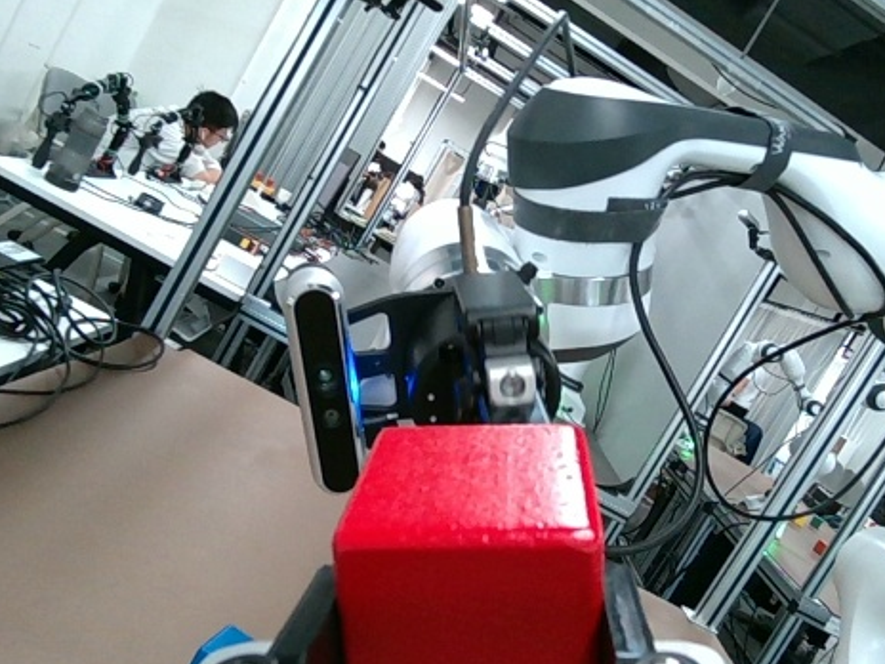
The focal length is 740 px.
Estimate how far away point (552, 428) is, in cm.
17.1
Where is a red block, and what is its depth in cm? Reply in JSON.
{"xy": [468, 537], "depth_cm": 13.3}
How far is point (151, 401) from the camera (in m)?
1.119
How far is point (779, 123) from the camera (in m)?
0.506
